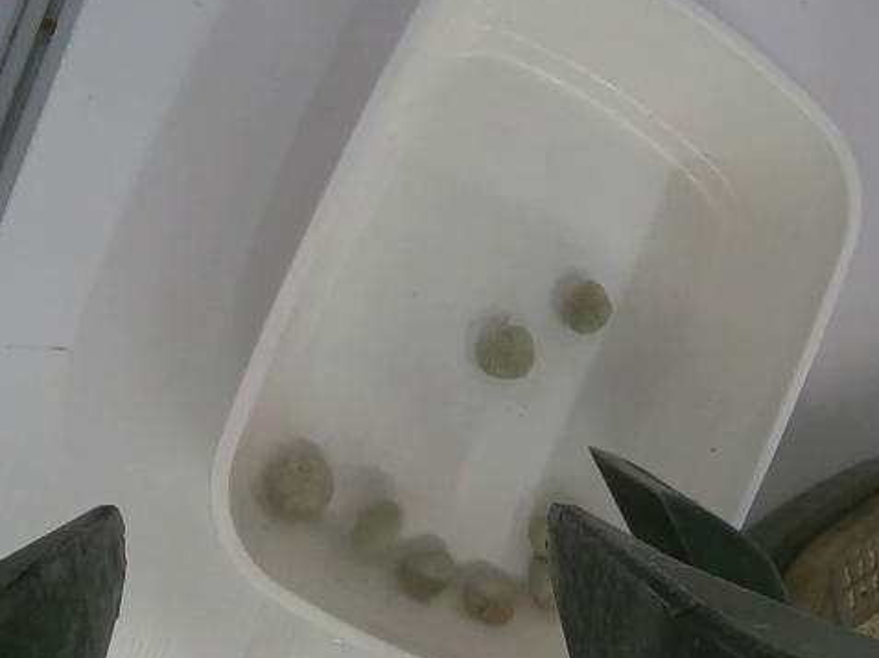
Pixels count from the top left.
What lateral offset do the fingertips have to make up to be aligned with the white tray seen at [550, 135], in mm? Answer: right: 127 millimetres
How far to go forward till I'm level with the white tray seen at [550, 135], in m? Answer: about 0.33 metres
